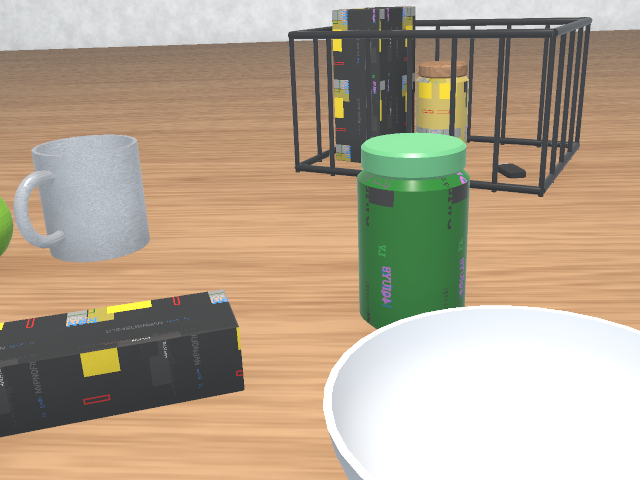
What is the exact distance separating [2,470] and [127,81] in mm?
1568

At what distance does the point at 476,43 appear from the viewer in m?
2.492

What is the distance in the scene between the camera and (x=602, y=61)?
176.7cm

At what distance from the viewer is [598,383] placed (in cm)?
29.5

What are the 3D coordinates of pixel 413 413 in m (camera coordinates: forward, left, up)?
(0.297, -0.041, -0.077)

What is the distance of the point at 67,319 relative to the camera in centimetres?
35.4

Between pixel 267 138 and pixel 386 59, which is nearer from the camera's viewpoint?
pixel 386 59

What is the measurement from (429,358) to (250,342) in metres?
0.132

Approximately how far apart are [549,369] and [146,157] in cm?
69.2

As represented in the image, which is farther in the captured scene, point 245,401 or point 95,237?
point 95,237

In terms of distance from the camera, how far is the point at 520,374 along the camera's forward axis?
0.310m

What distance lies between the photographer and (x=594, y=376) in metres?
0.297

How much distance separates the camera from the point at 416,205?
1.199ft

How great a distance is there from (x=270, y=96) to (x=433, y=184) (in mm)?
1065

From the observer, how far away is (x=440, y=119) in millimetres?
799

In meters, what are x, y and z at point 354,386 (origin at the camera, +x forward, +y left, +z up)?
(0.277, -0.014, -0.060)
